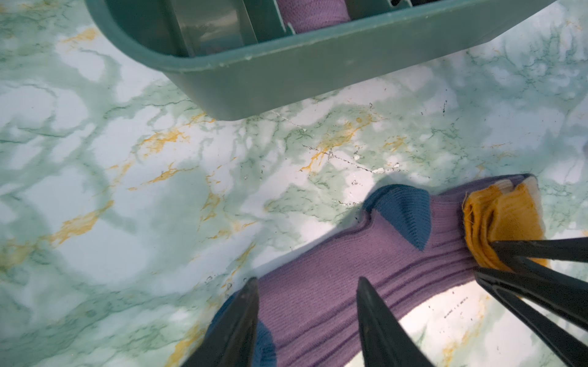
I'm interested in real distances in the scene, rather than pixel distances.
The spot at pixel (x=261, y=225) and the spot at pixel (x=502, y=249) are 0.175 m apart.
The spot at pixel (x=261, y=225) sits 0.149 m from the camera.
The direct distance between the spot at pixel (x=216, y=210) and the spot at pixel (x=390, y=301) works out to 0.145 m.
From the lens, the spot at pixel (x=539, y=83) is about 0.218 m away.
The distance from the camera to the spot at pixel (x=315, y=194) comes out to 0.159 m.
From the spot at pixel (x=176, y=194) to the spot at pixel (x=315, y=194) it is 0.098 m.
